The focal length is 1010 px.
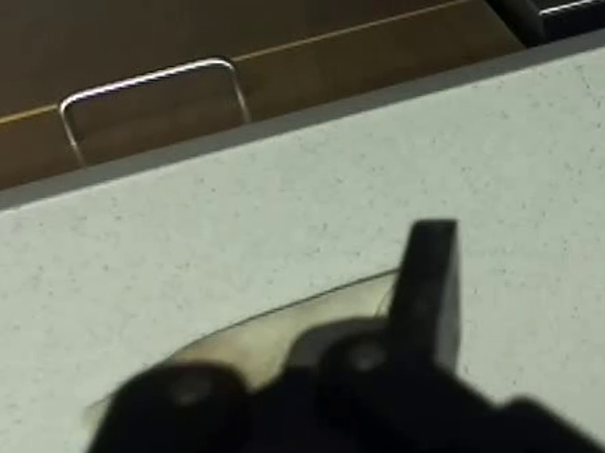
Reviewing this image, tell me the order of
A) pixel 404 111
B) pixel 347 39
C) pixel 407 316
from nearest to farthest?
pixel 407 316 < pixel 404 111 < pixel 347 39

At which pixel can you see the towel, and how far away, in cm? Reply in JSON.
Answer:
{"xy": [245, 343], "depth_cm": 59.9}

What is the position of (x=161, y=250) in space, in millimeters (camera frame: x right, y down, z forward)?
(-72, 12, 572)

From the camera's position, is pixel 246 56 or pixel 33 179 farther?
pixel 246 56

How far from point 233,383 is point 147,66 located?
66.2cm

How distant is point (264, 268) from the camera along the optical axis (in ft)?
1.902

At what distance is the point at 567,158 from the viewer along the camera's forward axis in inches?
21.97

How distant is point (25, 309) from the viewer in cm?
58.5

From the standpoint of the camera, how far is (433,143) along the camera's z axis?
549mm

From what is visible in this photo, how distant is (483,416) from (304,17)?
696 millimetres

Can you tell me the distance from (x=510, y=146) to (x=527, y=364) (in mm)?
149

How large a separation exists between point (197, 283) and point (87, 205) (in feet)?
0.235

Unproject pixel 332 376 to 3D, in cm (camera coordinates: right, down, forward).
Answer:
(0.4, 1.7, 11.7)

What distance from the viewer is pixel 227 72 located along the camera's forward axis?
70.7 cm

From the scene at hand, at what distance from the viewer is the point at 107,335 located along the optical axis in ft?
1.952

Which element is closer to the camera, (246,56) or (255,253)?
(255,253)

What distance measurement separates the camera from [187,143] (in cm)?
56.1

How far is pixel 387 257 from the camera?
581 mm
